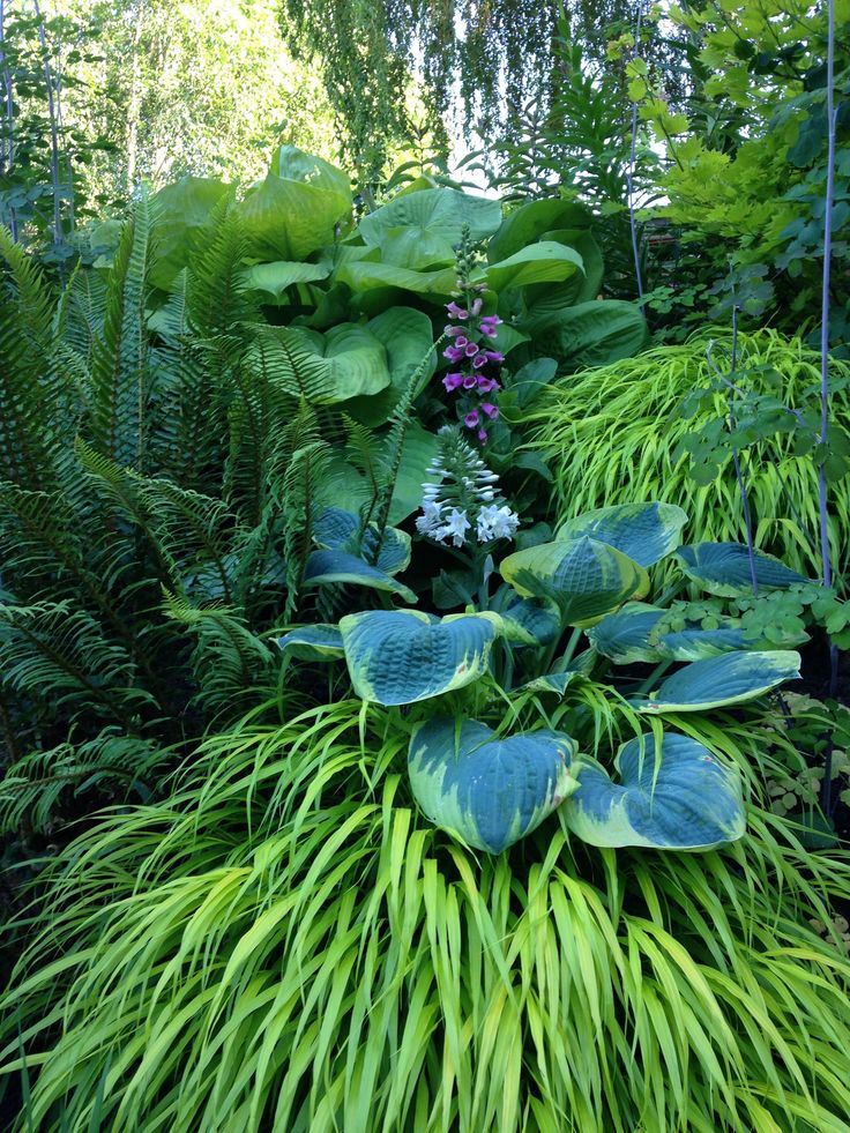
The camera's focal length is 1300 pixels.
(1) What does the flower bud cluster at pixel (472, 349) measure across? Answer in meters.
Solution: 0.11
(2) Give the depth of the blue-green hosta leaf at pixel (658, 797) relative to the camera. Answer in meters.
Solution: 1.92
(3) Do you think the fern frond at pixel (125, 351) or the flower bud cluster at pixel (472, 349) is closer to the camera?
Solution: fern frond
